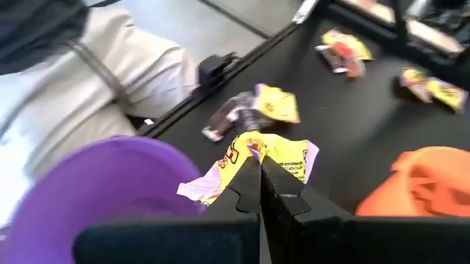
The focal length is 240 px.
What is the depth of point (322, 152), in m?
0.379
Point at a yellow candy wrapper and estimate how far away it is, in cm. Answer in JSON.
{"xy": [292, 153], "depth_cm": 12.6}
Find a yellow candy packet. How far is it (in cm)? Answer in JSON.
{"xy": [275, 103], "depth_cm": 40.0}
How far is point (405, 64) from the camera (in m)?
0.543
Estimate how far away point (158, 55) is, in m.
0.610
